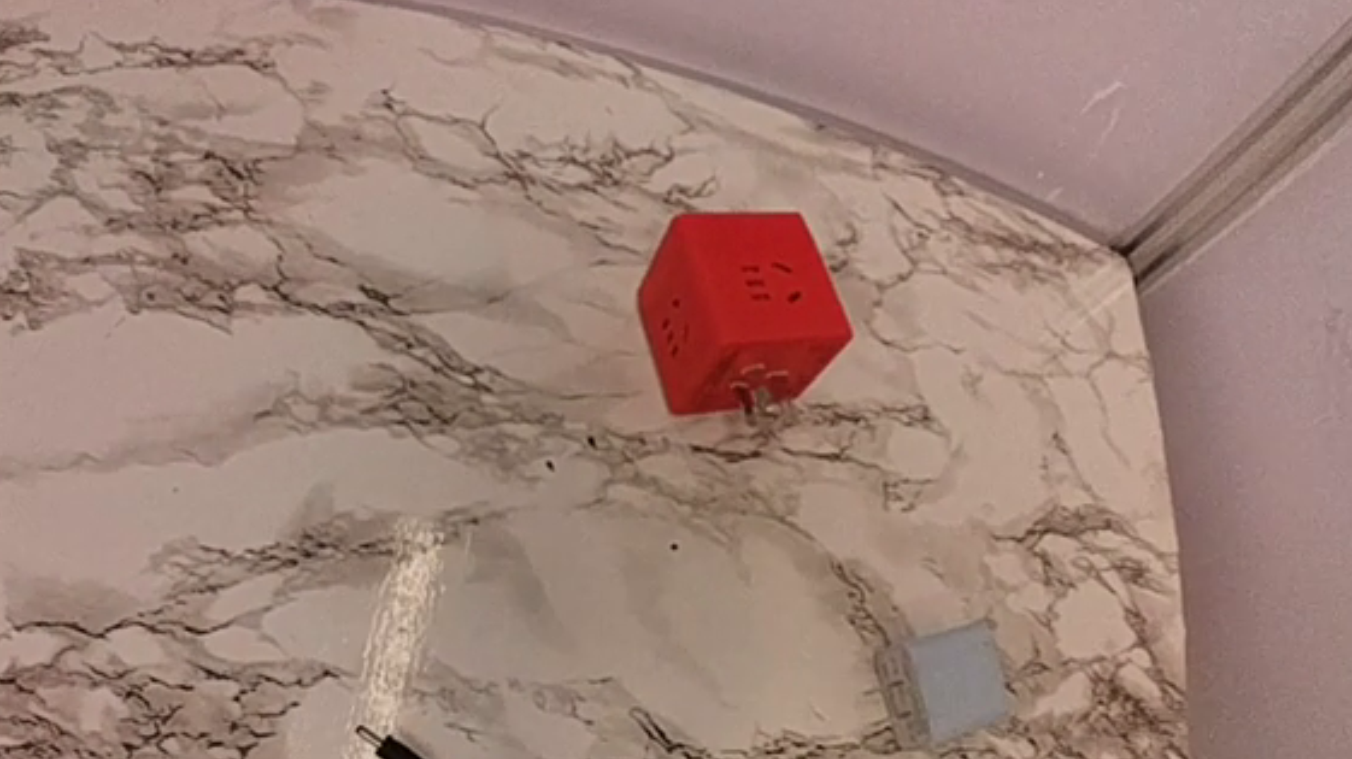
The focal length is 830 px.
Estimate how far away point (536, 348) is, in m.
0.334
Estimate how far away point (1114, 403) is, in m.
0.410
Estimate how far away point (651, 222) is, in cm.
37.3
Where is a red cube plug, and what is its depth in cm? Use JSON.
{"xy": [745, 324], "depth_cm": 28.9}
